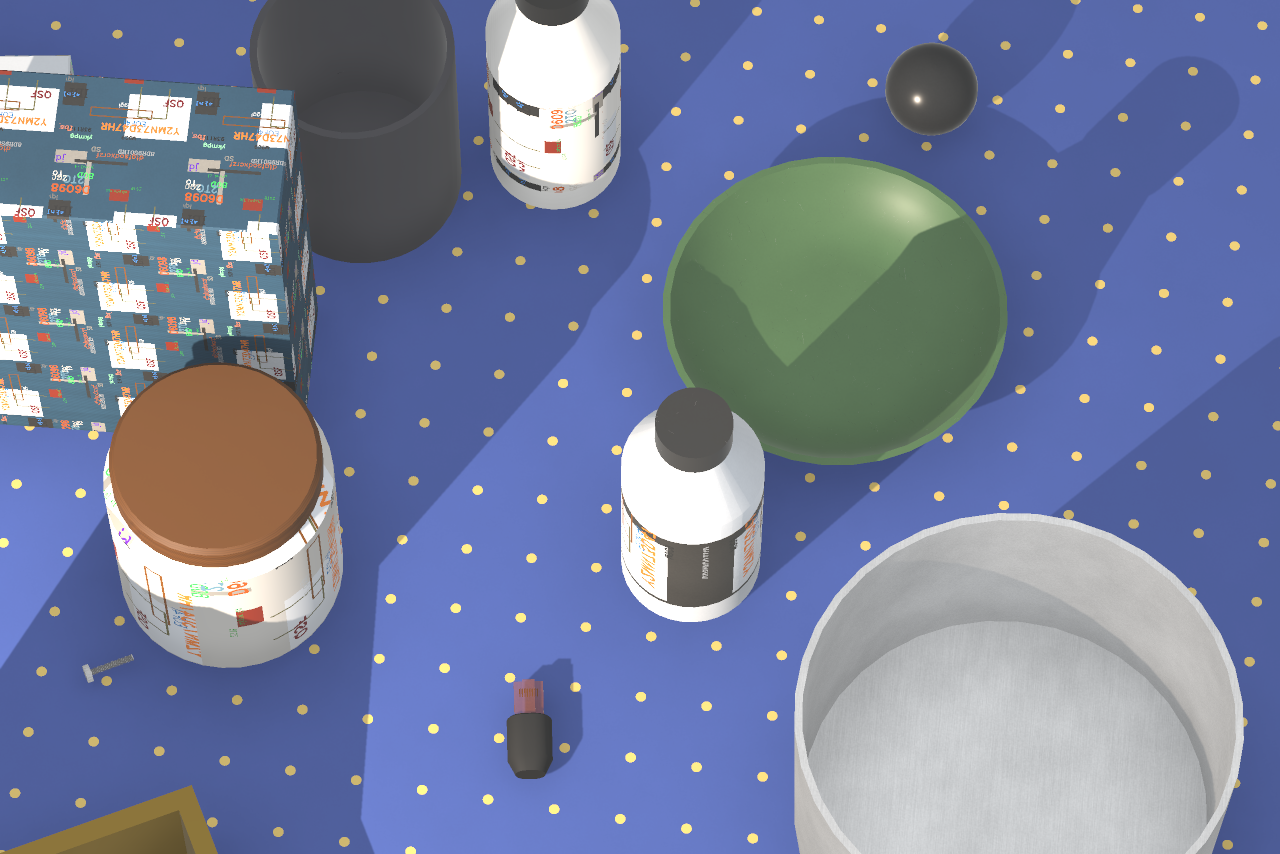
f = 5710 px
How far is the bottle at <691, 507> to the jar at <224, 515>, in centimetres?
About 18 cm
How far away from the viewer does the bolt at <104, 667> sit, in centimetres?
About 226 cm
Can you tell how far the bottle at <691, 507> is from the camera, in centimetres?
About 219 cm
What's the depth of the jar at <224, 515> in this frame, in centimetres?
About 218 cm
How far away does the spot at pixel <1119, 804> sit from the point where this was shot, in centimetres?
About 224 cm
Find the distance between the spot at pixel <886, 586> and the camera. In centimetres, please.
About 221 cm
